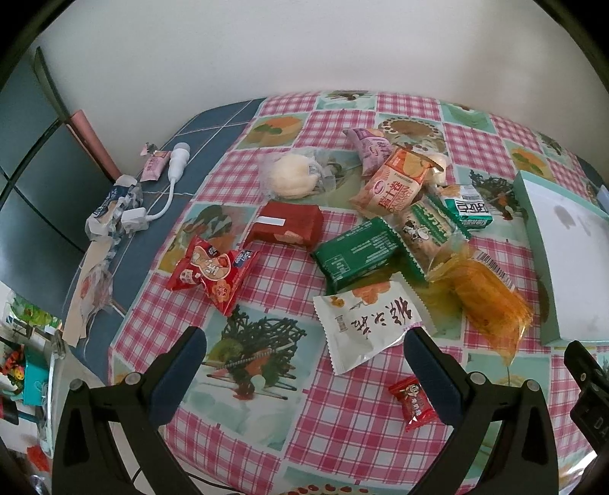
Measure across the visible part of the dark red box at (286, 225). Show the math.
True span ~ 7.3 cm
Endpoints: (252, 224), (323, 228)
Apparent span = sqrt((323 - 252)**2 + (228 - 224)**2) = 71 px
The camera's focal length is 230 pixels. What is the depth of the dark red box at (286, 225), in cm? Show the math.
Distance = focal length * true span / apparent span = 230 * 7.3 / 71 = 23.6 cm
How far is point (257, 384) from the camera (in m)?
0.173
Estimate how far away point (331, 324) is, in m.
0.171
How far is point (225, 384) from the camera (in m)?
0.176
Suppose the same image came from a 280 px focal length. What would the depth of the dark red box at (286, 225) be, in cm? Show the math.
Distance = focal length * true span / apparent span = 280 * 7.3 / 71 = 28.8 cm
